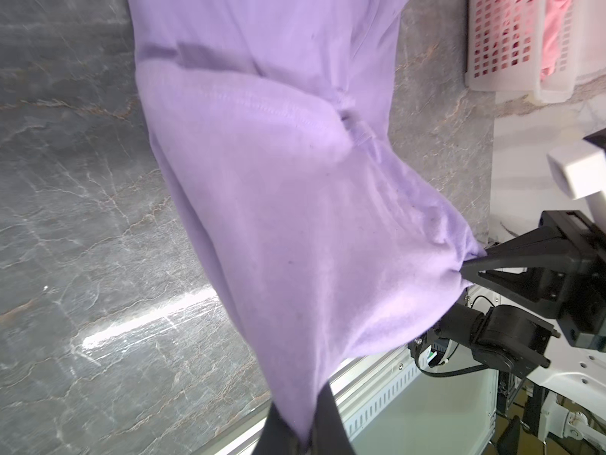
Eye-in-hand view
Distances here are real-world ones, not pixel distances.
Straight-line distance, the spot at pixel x=395, y=399 to the spot at pixel x=380, y=101? No need to be exact. Tell me briefly. That's roughly 18 in.
Straight-line distance, the spot at pixel x=86, y=315 to the spot at pixel x=572, y=27? No need to be exact. Tell me briefly. That's roughly 31 in.
Straight-line distance, the spot at pixel x=127, y=61 to the spot at pixel x=364, y=63? No need to be exact. Tell me briefly. That's roughly 9 in.
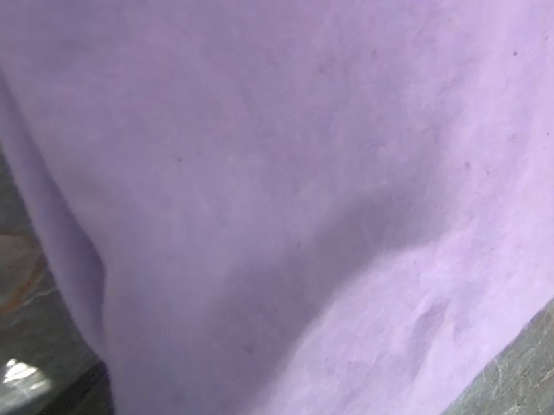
Straight-line distance, the spot at pixel x=294, y=256 to the spot at pixel x=530, y=81? No need to be exact. Tell me briefly. That's roughly 3 in.
Straight-line distance, the spot at pixel x=284, y=93 to the spot at pixel x=116, y=413? No need to be exact. Tell me briefly. That's roughly 3 in.
Straight-line distance, the spot at pixel x=530, y=349 to the spot at pixel x=291, y=209? No need to be exact. Tell me briefly. That's roughly 7 in.
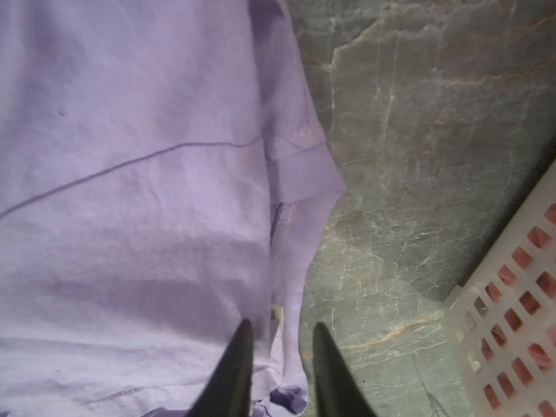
Straight-line distance, the spot at pixel x=330, y=329 to the spot at pixel x=397, y=106? No need to be exact. Tell me briefly. That's roughly 5 in.
Straight-line distance, the spot at pixel x=51, y=402 to the spot at pixel x=373, y=273? No need to be exact. Tell me briefly. That's roughly 8 in.
Straight-line distance, the spot at pixel x=348, y=64 to the spot at pixel x=521, y=290? No need to be exact. Tell me briefly. That's roughly 4 in.
